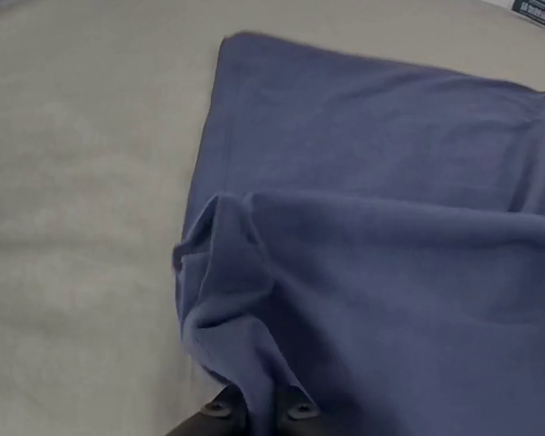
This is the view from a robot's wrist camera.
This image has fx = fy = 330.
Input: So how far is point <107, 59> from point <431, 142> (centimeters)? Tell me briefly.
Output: The distance of point <107, 59> from point <431, 142> is about 31.6cm.
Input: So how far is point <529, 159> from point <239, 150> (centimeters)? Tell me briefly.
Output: The distance of point <529, 159> from point <239, 150> is about 23.1cm.
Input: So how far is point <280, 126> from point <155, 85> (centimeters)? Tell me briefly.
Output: The distance of point <280, 126> from point <155, 85> is about 12.1cm.
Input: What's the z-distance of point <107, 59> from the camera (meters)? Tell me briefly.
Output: The camera is separated from point <107, 59> by 0.298m.
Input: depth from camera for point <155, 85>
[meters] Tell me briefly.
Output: The depth of point <155, 85> is 0.258m.
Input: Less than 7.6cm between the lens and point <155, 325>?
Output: No
